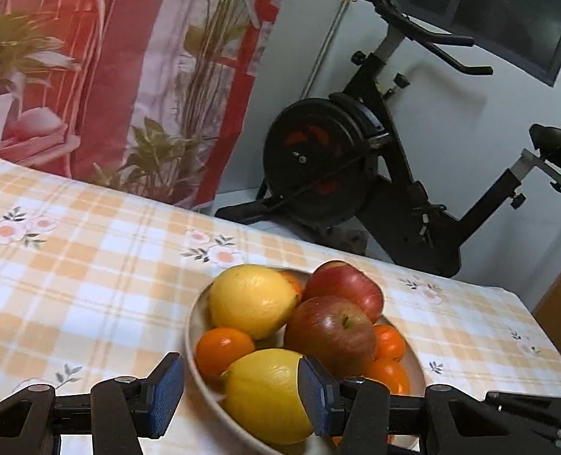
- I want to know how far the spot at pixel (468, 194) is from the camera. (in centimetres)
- approximately 135.3 cm
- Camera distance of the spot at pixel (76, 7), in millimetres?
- approximately 449 mm
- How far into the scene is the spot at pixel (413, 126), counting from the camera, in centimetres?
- approximately 145.1 cm
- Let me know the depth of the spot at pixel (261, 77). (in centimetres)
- approximately 142.9 cm
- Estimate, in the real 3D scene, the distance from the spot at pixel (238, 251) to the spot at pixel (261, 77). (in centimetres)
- approximately 118.7 cm
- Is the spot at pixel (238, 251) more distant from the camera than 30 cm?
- yes
